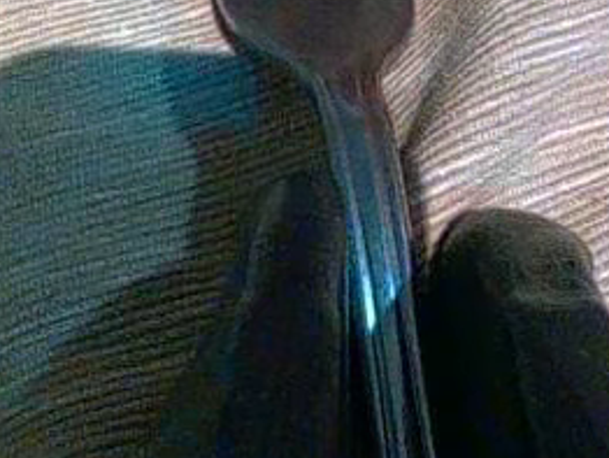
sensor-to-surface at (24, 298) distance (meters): 0.105
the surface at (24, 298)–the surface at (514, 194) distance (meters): 0.055
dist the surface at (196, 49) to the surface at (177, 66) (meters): 0.003
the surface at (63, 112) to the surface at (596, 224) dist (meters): 0.064
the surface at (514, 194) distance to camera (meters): 0.101
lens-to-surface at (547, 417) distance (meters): 0.067
